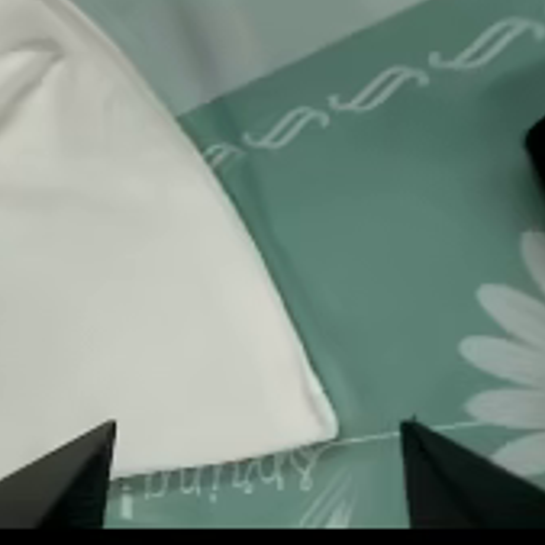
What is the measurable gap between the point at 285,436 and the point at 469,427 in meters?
0.07

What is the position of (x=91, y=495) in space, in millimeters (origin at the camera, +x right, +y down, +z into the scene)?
(-42, 52, 170)

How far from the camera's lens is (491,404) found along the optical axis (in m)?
0.26

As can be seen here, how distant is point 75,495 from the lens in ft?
0.52

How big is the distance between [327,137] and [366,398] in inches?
3.93

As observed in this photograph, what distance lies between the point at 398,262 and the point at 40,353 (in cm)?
18.9

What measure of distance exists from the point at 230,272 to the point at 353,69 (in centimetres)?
9.2

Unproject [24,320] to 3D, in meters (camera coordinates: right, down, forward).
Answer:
(-0.121, 0.024, 0.356)

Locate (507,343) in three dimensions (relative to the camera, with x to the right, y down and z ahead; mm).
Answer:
(80, 24, 253)

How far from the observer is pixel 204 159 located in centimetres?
28.8

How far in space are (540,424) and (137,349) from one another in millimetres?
170

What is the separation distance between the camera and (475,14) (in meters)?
0.23

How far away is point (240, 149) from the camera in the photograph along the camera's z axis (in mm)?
279

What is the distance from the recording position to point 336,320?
281mm

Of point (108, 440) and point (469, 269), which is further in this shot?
point (469, 269)

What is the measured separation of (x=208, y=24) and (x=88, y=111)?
6.7cm

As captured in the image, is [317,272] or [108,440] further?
[317,272]

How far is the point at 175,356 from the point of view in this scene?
0.32m

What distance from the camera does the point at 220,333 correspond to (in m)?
0.30

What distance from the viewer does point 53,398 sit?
362 millimetres

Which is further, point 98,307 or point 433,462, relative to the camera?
point 98,307
